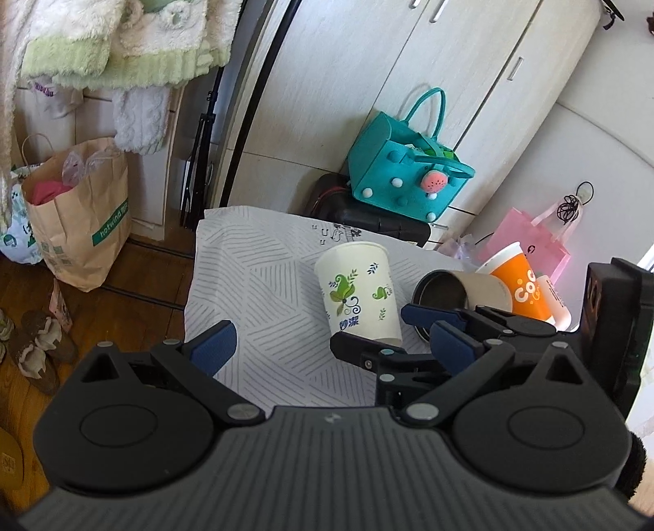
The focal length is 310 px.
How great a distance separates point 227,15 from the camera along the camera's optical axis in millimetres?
471

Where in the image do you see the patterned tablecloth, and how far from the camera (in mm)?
[252, 286], 252 mm

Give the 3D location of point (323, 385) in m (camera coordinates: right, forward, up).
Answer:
(-0.005, 0.215, -0.101)

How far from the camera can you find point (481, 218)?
47.98 inches

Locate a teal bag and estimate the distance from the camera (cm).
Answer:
[405, 170], 72.5 cm

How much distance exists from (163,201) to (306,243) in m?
0.863

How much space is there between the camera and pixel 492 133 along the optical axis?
3.037 ft

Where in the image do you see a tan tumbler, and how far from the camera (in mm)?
(462, 291), 272 mm

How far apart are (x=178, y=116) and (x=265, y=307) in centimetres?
82.3

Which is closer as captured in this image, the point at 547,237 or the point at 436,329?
the point at 436,329

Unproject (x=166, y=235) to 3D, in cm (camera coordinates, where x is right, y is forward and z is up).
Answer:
(-63.8, 107.5, 6.6)

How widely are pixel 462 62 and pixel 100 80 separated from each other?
2.933 ft

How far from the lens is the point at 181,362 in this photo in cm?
7.9

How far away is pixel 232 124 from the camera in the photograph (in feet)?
2.394

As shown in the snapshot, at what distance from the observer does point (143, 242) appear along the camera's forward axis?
99.6cm

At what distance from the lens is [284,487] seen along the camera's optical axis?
0.039 m

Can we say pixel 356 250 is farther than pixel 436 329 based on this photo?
Yes

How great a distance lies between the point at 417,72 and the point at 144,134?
2.487 feet

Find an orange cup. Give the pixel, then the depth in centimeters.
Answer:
(519, 286), 36.7 centimeters

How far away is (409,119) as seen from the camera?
2.567 ft

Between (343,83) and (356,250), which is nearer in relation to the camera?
(356,250)

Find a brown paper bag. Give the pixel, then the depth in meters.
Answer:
(77, 217), 0.531 meters
